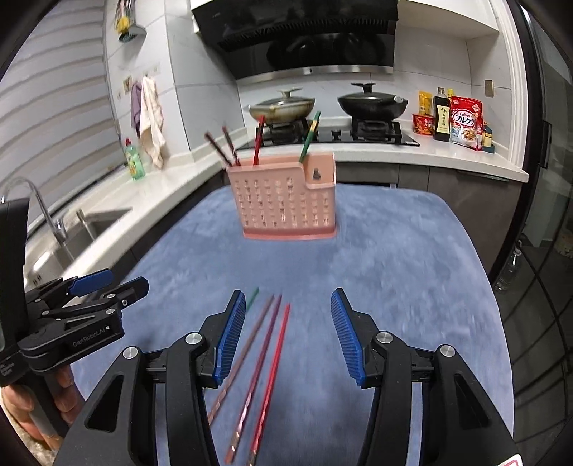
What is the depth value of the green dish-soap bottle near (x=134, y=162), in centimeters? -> 85.5
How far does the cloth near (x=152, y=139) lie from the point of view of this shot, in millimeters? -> 762
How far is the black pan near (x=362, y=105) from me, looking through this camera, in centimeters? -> 73.2
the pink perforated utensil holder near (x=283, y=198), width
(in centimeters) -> 17.8
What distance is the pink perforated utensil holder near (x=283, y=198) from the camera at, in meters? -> 0.370
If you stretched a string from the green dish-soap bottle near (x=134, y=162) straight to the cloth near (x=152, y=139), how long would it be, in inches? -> 7.9
